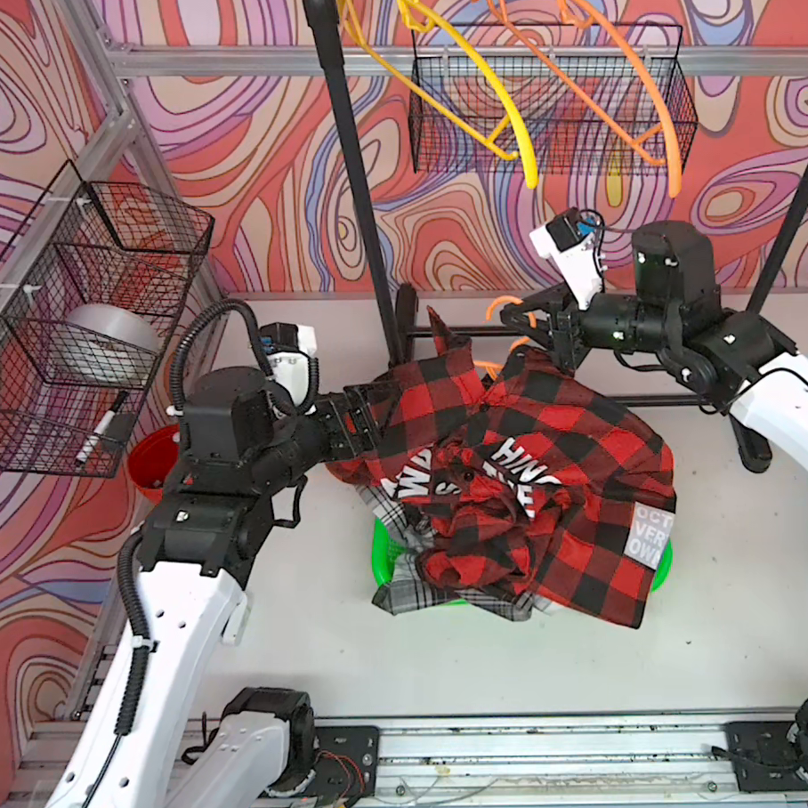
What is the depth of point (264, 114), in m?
0.987
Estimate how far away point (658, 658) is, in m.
0.832
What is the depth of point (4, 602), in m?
0.736
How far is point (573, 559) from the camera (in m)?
0.750
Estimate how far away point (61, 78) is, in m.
0.840
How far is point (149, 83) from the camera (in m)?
0.942
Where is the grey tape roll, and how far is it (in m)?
(117, 343), 0.713 m
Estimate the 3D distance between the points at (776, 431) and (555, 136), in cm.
66.1
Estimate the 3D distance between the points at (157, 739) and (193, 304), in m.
0.930
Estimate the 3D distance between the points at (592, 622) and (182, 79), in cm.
92.2
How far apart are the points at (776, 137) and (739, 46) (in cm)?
17.4
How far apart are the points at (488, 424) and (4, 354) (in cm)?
52.2
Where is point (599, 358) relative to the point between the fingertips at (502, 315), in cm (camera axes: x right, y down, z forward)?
9.9, 4.6, -4.6
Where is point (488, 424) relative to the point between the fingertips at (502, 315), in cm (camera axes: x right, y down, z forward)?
-1.5, 12.3, 4.9
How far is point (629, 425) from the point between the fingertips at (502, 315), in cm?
18.5
